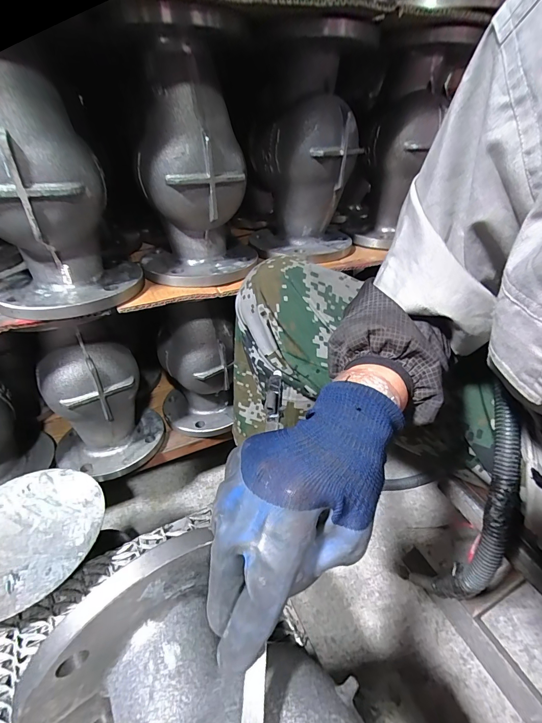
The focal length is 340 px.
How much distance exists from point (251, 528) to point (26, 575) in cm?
29.6

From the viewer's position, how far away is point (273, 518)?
0.578 ft

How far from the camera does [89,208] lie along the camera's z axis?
356 mm

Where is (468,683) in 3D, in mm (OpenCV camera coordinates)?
(258, 421, 447)

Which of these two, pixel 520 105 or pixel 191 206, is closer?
pixel 520 105

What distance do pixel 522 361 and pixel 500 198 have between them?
98 mm

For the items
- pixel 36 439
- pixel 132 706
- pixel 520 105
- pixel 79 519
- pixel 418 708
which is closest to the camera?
pixel 520 105

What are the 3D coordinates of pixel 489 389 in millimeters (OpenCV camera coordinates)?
(223, 28, 348)

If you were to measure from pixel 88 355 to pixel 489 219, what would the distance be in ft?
1.52

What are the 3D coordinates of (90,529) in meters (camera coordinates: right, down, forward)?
(-0.196, 0.182, 0.371)

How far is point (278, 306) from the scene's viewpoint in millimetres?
384

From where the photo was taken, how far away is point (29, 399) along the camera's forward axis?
0.61 meters

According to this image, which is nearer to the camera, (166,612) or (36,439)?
(166,612)

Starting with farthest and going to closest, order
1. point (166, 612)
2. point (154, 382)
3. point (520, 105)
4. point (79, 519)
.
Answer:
1. point (154, 382)
2. point (79, 519)
3. point (166, 612)
4. point (520, 105)

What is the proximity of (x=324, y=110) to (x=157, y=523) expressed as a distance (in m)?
0.70

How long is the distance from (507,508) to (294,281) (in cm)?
30.1

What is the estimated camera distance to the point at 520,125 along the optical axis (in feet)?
0.58

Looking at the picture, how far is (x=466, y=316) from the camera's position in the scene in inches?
9.98

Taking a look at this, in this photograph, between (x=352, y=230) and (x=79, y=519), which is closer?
(x=79, y=519)

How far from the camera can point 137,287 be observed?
42.9cm

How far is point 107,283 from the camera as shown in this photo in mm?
425

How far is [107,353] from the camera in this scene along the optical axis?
0.48m

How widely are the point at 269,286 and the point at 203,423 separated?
32.9cm
